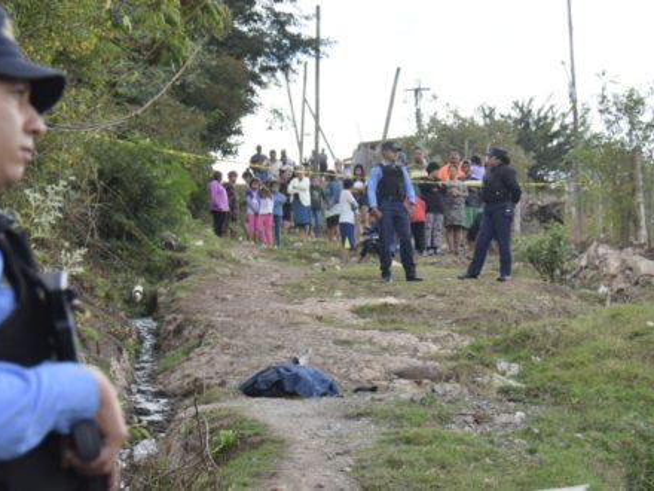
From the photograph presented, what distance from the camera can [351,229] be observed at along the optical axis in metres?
20.9

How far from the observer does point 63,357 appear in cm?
201

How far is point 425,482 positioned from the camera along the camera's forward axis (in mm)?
5814

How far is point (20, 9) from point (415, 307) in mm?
5955

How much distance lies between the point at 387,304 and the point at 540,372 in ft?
12.2

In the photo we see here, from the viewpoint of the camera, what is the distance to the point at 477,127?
34.7 meters

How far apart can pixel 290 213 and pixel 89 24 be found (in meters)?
17.5

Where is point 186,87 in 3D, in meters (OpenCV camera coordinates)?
(-3.06, -3.44, 25.61)

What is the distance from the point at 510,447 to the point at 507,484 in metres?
0.80

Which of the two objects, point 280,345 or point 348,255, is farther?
point 348,255

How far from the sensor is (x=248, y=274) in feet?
54.3

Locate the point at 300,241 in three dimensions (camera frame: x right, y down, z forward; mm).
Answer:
(-537, -77, 24354)

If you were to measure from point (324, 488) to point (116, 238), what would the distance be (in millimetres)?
10195

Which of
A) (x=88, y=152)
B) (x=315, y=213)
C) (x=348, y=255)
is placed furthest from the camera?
(x=315, y=213)

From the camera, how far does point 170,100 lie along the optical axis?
20.9 metres

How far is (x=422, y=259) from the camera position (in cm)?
2006

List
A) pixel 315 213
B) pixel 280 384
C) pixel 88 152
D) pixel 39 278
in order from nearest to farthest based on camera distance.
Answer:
pixel 39 278
pixel 280 384
pixel 88 152
pixel 315 213

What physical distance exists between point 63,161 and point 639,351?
510cm

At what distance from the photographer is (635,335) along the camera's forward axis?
974cm

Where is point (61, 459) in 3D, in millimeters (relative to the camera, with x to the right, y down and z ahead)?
(-451, 362, 1993)

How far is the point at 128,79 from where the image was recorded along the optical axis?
39.5 ft

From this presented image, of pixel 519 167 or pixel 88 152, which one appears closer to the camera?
pixel 88 152

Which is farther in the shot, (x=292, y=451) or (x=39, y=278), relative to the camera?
(x=292, y=451)
